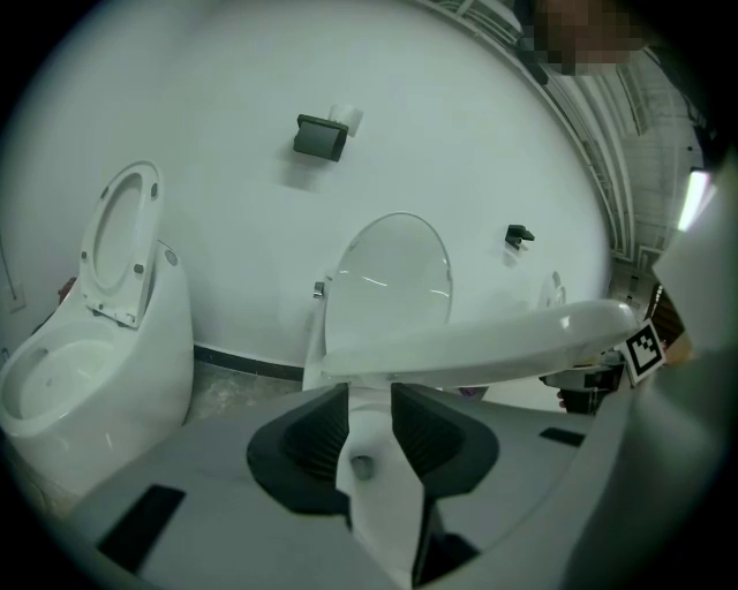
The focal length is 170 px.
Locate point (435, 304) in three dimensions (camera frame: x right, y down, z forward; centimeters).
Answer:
(20.1, 2.3, 48.3)

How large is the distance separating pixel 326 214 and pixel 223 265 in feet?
1.571

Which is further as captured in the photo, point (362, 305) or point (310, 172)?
point (310, 172)

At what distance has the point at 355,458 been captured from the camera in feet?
1.304

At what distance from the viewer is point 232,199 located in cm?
52.8

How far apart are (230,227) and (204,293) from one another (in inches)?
12.40

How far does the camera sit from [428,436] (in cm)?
6.9

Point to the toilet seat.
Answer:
(484,347)

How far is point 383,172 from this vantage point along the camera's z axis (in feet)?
2.022

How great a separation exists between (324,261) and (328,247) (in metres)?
0.057

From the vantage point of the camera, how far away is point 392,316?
0.459 meters

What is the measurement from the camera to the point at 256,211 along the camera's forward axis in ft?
1.858

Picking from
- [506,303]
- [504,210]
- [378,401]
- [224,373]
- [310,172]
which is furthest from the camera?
[506,303]

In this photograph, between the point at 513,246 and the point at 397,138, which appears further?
the point at 513,246

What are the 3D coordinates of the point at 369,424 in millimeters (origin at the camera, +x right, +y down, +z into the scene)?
(10, 364, 427)

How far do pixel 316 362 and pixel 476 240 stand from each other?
927 mm

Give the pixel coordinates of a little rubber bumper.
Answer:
(140, 269)

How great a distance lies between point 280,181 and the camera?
1.811ft

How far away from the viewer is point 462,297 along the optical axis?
87.6cm
